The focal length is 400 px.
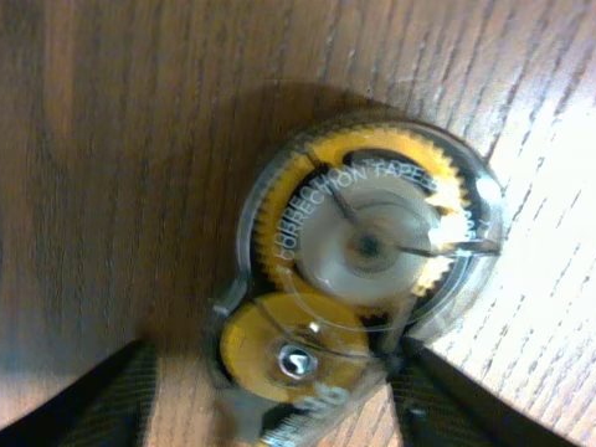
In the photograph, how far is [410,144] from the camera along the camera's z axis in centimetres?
7.3

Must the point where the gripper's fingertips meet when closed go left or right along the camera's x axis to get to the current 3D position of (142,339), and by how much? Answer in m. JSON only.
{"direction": "left", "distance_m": 0.029}

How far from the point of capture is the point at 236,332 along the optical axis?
84mm

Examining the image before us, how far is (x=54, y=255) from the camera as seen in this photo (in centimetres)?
8.5

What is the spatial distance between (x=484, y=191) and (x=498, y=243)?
1.6cm

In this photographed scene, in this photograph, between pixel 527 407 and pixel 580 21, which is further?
pixel 527 407

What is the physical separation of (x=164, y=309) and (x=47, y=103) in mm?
49

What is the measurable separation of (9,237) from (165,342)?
42 mm

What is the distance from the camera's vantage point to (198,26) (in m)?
0.071

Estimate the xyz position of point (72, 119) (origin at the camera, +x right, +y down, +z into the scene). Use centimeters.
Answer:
(-4.4, -2.0, 7.5)

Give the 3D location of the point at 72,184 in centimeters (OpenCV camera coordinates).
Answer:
(-4.6, -0.8, 7.9)

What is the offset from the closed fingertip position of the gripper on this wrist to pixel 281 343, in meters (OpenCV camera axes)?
(0.003, -0.009, -0.011)

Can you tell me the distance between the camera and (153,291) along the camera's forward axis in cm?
8.9

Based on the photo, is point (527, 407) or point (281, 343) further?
point (527, 407)

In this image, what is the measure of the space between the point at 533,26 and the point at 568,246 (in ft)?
0.155

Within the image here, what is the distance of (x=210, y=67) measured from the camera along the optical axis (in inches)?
2.88

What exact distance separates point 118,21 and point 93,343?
7.2cm

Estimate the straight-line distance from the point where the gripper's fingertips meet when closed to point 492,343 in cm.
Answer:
5.4

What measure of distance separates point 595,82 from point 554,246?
0.112ft

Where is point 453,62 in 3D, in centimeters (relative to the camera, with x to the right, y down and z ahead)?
(2.9, -3.0, 7.6)

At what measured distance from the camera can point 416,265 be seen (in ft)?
0.262

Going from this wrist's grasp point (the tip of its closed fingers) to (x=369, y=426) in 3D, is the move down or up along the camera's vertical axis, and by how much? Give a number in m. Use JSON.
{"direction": "down", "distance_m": 0.020}

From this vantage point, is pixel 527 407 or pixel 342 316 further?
pixel 527 407

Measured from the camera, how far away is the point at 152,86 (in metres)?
0.074

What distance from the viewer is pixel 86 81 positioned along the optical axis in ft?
0.237
